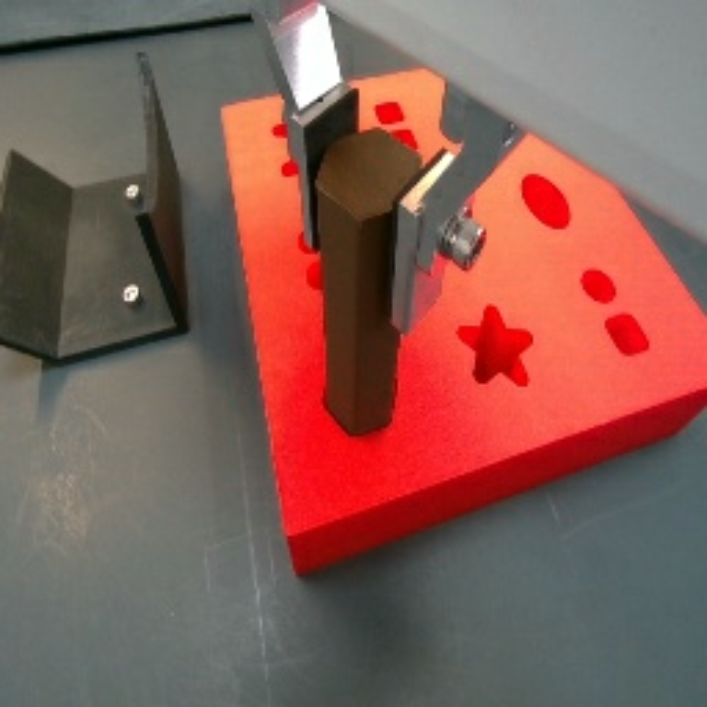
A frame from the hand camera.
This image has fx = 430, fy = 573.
Depth ordering question: point (606,114) in front of point (575,294) relative to the camera? (yes/no) -> yes
What's the camera's distance to point (64,197)? -> 0.307 m from the camera.
What distance separates point (393,432) from the camera? -> Maybe 0.192 m.
What distance is point (418,473) from the camera at? -> It's about 0.184 m away.
What depth would a depth sensor at the camera report for point (258,48)? -> 0.416 m or so.
Camera-to-point (484,28) range? -> 0.068 m from the camera.
